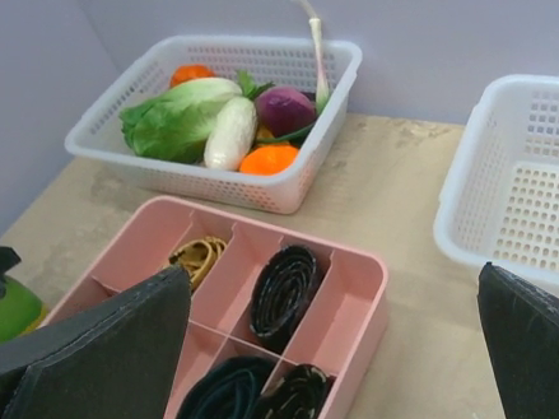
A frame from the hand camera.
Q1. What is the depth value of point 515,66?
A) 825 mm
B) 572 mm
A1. B

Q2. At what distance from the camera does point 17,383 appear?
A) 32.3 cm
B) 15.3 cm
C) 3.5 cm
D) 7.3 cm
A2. D

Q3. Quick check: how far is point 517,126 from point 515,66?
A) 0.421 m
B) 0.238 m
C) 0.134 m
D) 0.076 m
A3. D

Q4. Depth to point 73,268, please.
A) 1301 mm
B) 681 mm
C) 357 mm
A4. B

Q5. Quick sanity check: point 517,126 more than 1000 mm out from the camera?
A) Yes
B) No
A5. B

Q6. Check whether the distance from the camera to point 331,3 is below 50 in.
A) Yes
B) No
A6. A

